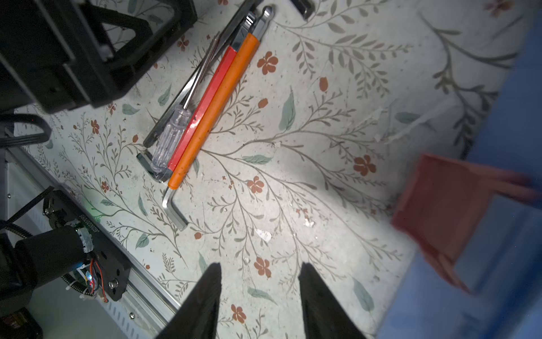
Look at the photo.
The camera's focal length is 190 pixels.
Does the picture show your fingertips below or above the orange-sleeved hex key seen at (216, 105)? below
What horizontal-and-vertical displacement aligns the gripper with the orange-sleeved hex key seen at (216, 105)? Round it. left by 4 cm, then up by 6 cm
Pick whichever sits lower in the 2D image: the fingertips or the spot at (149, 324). the spot at (149, 324)
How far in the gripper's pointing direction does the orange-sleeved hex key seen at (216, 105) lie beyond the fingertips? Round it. 11 cm
